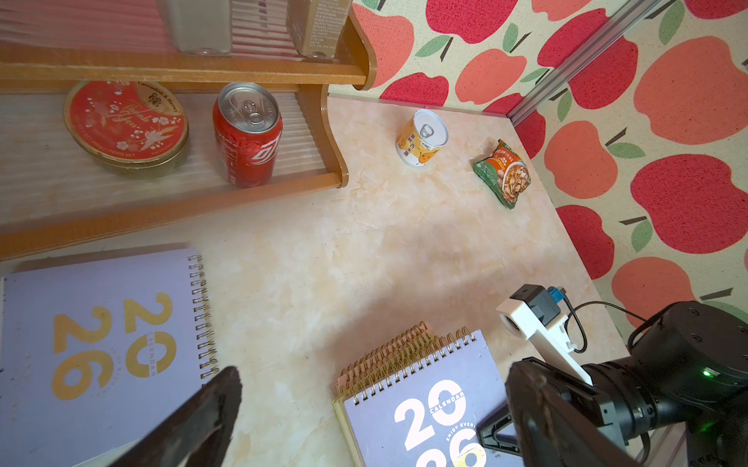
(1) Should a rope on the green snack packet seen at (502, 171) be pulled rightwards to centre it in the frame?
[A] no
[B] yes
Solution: A
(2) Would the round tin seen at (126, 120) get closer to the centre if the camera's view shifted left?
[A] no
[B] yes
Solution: B
